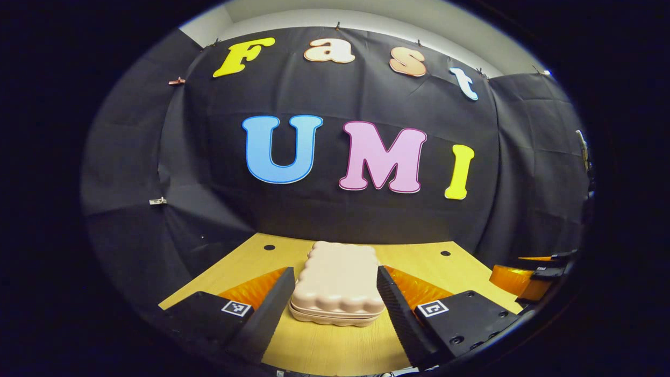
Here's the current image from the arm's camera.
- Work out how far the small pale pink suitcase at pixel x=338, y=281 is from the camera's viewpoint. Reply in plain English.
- Seen from the camera, the small pale pink suitcase at pixel x=338, y=281 lies at a depth of 0.379 m.
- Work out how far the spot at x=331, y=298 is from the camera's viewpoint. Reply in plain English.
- Seen from the camera, the spot at x=331, y=298 lies at a depth of 0.317 m.
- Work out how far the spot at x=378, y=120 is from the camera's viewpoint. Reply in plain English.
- Seen from the camera, the spot at x=378, y=120 lies at a depth of 0.663 m.
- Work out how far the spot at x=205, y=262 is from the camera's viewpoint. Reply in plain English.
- Seen from the camera, the spot at x=205, y=262 lies at a depth of 0.567 m.
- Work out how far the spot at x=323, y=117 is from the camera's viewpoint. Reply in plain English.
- Seen from the camera, the spot at x=323, y=117 lies at a depth of 0.661 m.
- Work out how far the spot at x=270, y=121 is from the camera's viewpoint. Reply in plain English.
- Seen from the camera, the spot at x=270, y=121 lies at a depth of 0.655 m.
